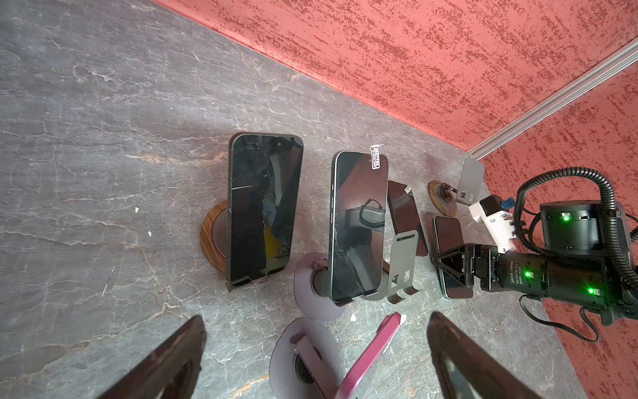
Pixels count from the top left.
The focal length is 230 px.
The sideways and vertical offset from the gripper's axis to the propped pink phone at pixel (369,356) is 3.5 cm to the right and 6.1 cm down.
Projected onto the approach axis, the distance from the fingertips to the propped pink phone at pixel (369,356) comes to 2.4 cm.
